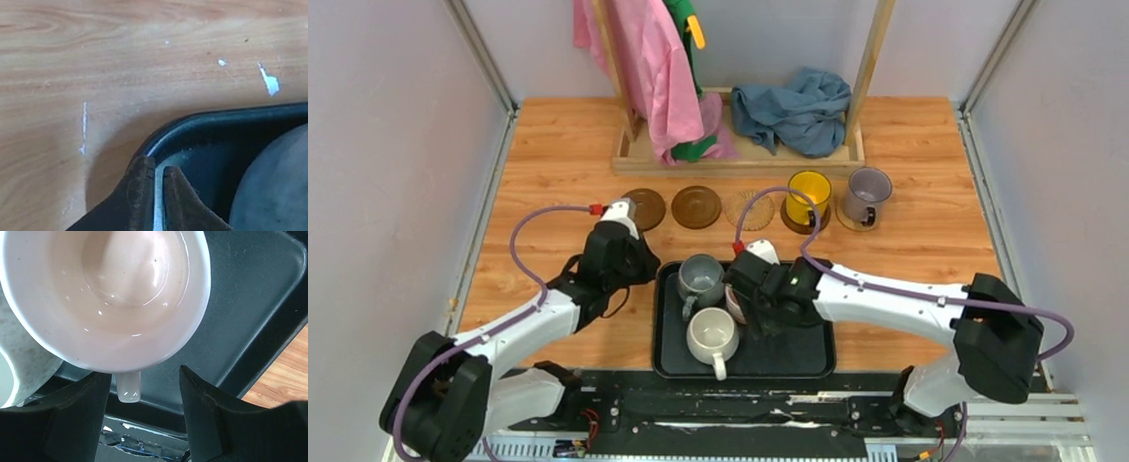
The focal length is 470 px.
<question>depth of the point at (189,137)
[centimeters] Roughly is fine.</question>
<answer>Roughly 19 cm.</answer>
<question>Is the point at (23,112) more in the foreground than the point at (220,63)? Return a boolean.</question>
<answer>true</answer>
<question>Checking: how far is the point at (63,99) from my camera right now in centimeters? Roughly is fine.</question>
<answer>Maybe 19 cm.</answer>
<question>camera to the point at (148,28) distance pls
[centimeters] Roughly is fine.</question>
<answer>Roughly 20 cm from the viewpoint.</answer>
